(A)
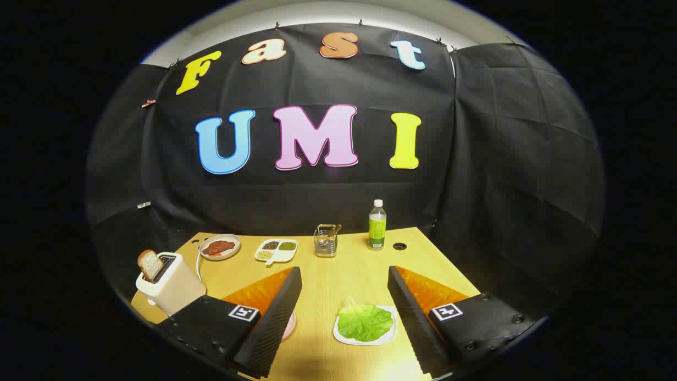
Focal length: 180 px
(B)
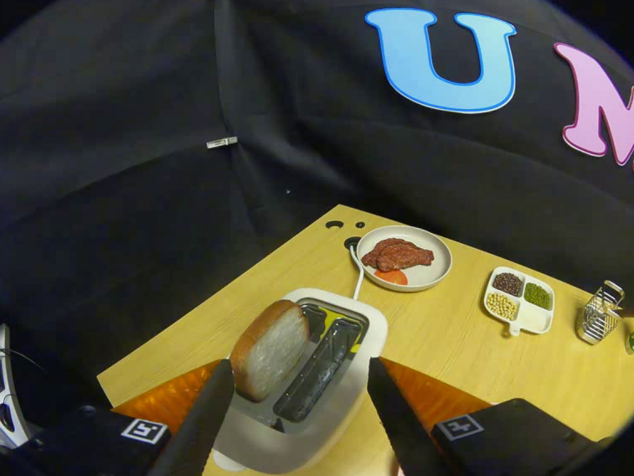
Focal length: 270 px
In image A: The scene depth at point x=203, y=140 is 66.8 centimeters.
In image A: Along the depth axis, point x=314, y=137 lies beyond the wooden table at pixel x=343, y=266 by 17.1 centimeters.
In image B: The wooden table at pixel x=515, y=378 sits 29.0 centimeters from the camera.
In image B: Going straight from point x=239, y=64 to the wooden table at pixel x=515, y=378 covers 108.6 centimeters.
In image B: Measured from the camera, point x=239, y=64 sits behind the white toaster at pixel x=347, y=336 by 42.9 centimeters.
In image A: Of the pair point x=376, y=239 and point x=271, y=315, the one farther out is point x=376, y=239.
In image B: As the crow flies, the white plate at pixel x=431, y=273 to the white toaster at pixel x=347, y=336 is 36.2 centimeters.
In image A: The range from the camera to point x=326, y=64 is 63.1 centimeters.
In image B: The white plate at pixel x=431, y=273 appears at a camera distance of 52.6 centimeters.
